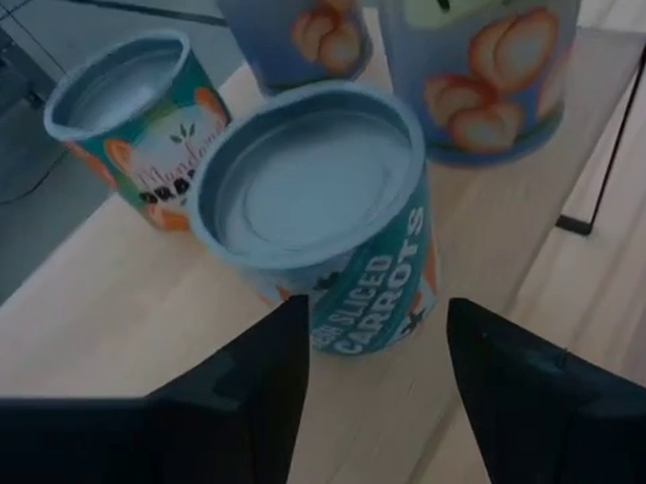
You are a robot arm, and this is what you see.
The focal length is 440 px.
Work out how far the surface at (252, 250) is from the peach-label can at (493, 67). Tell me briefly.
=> approx 93 mm
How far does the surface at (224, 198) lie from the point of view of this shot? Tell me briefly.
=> Depth: 120 mm.
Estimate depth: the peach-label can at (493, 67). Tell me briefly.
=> Estimated at 132 mm.
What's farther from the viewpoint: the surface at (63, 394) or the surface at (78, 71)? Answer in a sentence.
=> The surface at (78, 71) is more distant.
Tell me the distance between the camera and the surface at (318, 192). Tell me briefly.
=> Around 112 mm.
